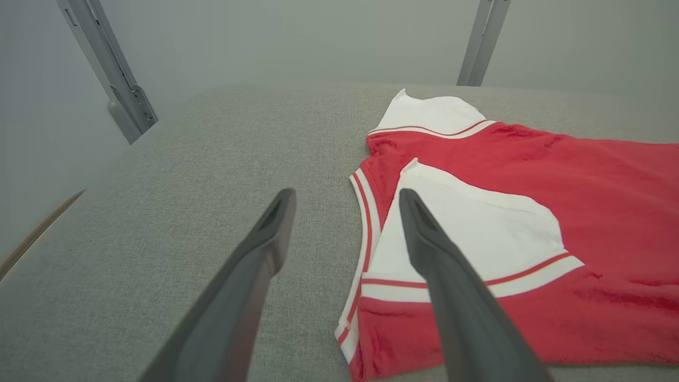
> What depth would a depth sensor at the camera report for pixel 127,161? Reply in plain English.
31.1 centimetres.
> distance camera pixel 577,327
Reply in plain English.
Its depth is about 15.5 centimetres.
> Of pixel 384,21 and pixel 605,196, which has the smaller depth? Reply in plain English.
Closer: pixel 605,196
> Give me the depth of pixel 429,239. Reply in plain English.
I'd say 7.8 centimetres.
